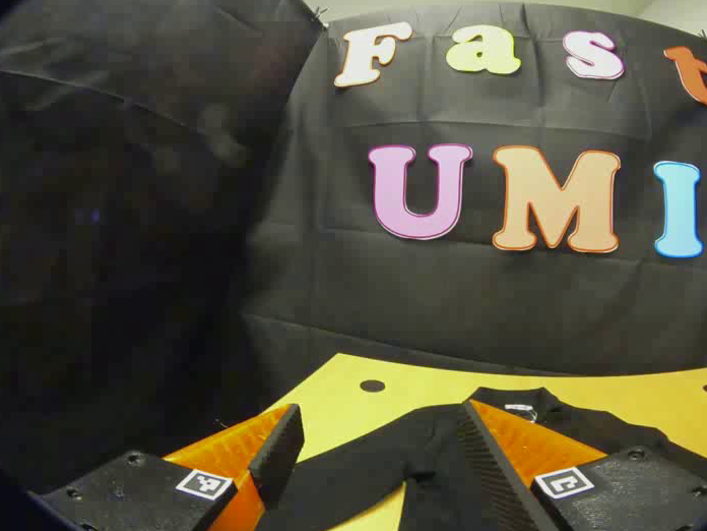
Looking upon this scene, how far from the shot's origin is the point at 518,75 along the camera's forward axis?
652 mm

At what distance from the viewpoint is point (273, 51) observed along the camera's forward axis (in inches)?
30.09

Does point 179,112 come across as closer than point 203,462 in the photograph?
No

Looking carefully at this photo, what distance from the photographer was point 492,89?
68.9cm

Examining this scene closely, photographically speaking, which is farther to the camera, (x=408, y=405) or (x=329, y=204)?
(x=329, y=204)

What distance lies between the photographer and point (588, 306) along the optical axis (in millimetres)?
630

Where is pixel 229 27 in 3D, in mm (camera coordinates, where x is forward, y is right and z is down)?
(563, -348, -684)

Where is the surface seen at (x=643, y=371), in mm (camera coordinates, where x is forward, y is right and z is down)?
(543, 755, 339)

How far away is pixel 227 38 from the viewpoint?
1.896ft

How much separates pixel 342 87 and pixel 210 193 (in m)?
0.54

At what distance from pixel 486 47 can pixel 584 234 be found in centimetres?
67.4

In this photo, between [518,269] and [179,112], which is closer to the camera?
[179,112]

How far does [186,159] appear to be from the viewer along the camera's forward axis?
0.63 meters

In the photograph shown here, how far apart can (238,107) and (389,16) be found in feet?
2.06

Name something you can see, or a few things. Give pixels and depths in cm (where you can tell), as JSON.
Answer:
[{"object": "black garment", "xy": [445, 514]}, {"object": "collar", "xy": [530, 398], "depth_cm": 47.3}, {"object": "yellow tabletop", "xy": [679, 412]}]

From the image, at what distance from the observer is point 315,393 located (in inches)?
22.07

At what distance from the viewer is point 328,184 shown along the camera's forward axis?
0.89m

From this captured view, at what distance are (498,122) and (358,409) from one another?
816 mm
